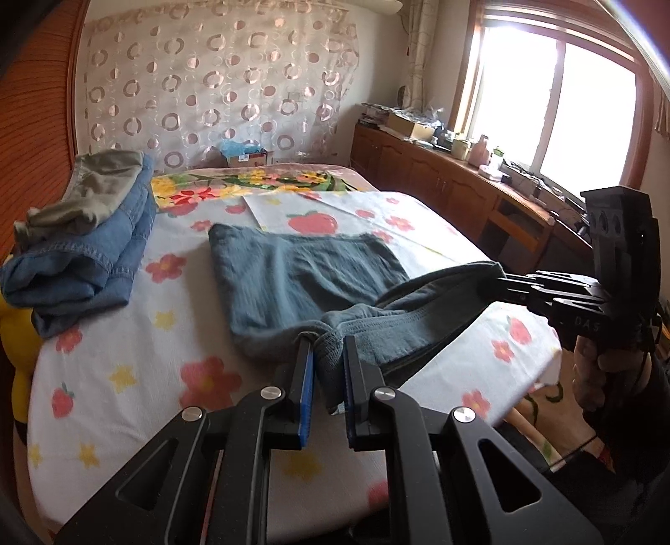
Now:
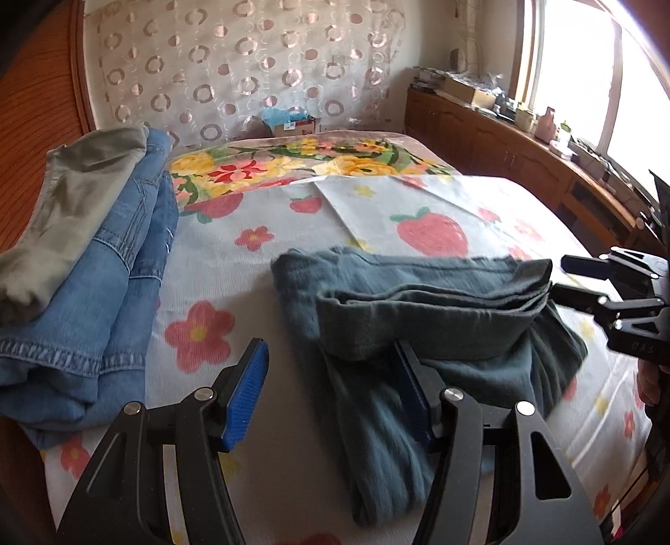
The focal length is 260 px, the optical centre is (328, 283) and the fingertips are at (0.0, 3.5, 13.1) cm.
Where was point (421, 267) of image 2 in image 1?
[295, 237]
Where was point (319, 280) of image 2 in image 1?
[231, 236]
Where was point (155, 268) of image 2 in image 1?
[144, 233]
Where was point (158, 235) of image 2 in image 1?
[146, 218]
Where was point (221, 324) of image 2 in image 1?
[178, 262]
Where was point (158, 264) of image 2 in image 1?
[145, 232]
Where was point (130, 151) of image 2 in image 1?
[133, 166]
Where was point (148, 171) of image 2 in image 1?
[143, 180]
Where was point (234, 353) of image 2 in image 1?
[183, 273]
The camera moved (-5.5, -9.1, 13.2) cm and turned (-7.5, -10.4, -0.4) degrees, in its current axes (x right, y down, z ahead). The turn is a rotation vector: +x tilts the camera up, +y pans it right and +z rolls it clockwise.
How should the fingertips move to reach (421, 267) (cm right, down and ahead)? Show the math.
Same point in image 1: (295, 237)
Lens distortion: too large to triangulate
Depth by eye ≈ 16.8 cm
Right of the camera ≈ 6.3 cm
Down from the camera ≈ -1.1 cm
Offset = (right, down, depth) − fingertips = (6.3, -1.1, 16.8) − (0.0, 3.5, 13.1) = (6.3, -4.6, 3.7) cm
If I closed now, would that point be between the fingertips? no
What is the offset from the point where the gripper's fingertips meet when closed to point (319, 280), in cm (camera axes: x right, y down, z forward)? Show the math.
Same point in image 1: (231, 236)
Lens distortion: too large to triangulate
Depth by eye ≈ 15.4 cm
Right of the camera = (x − centre x) × depth / focal length = (319 − 328) × 15.4 / 260 = -0.5 cm
Down from the camera = (y − centre y) × depth / focal length = (280 − 283) × 15.4 / 260 = -0.2 cm
Offset = (right, down, depth) − fingertips = (-0.5, -0.2, 15.4) − (0.0, 3.5, 13.1) = (-0.5, -3.7, 2.3) cm
If I closed now, would that point be between the fingertips? no
